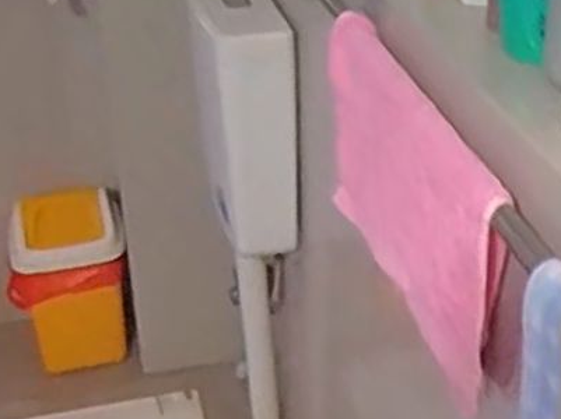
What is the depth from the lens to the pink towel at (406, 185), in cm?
82.1
